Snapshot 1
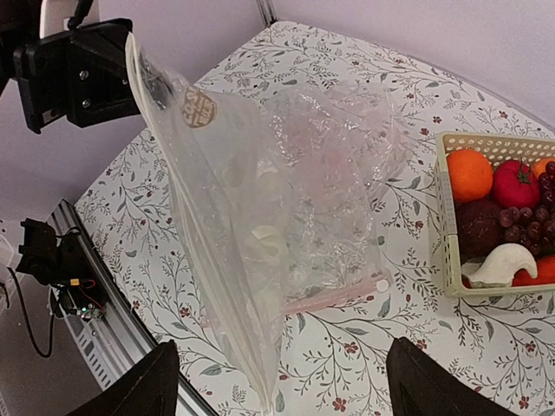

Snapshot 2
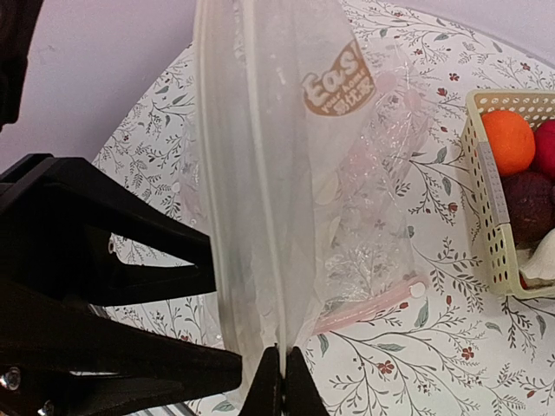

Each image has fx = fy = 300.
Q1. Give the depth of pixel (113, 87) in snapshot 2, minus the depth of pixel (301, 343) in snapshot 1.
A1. 16.4 centimetres.

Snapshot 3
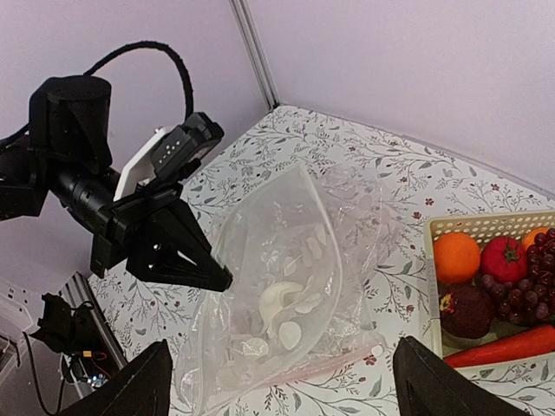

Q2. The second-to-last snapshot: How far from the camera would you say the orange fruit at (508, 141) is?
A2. Approximately 22.8 centimetres.

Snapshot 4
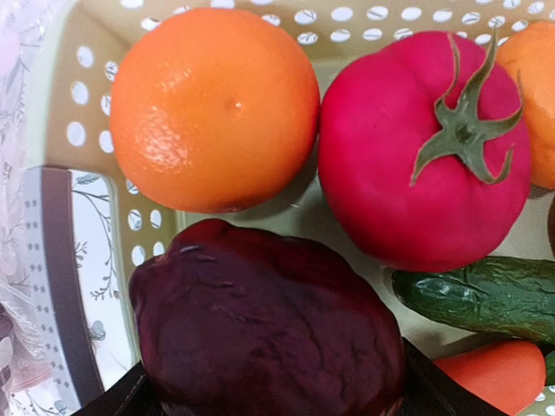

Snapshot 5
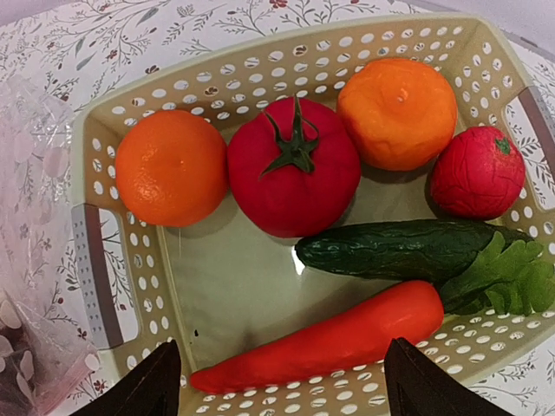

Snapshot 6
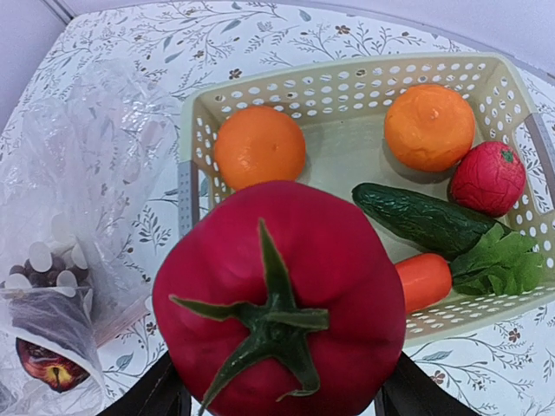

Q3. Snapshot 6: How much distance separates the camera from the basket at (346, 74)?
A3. Approximately 22.0 centimetres.

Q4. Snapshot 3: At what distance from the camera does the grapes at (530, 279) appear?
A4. Approximately 27.7 centimetres.

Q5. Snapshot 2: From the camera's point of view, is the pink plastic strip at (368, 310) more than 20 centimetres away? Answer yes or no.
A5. Yes.

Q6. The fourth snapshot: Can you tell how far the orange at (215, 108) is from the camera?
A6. Approximately 7.1 centimetres.

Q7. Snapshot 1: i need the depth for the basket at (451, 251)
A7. Approximately 27.1 centimetres.

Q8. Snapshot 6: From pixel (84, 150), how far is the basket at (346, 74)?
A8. Approximately 34.3 centimetres.

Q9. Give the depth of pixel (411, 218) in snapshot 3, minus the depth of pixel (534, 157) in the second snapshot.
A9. 24.0 centimetres.

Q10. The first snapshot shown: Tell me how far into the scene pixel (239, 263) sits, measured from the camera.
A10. Approximately 15.7 centimetres.

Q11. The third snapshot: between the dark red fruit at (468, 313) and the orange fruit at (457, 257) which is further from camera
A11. The orange fruit.

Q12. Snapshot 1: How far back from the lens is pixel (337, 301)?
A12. Approximately 34.9 centimetres.

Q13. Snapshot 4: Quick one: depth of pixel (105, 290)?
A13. Approximately 15.3 centimetres.

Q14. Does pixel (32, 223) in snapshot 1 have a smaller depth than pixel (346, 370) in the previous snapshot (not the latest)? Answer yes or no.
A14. No.

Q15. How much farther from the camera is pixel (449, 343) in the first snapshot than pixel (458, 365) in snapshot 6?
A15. 8.6 centimetres.

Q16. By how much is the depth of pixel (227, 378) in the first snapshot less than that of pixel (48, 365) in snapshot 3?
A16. 11.0 centimetres.

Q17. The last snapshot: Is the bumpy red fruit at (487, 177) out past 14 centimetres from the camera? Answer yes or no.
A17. Yes.

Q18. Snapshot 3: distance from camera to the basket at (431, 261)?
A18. Approximately 33.2 centimetres.

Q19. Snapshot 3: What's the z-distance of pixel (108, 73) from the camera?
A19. Approximately 50.5 centimetres.

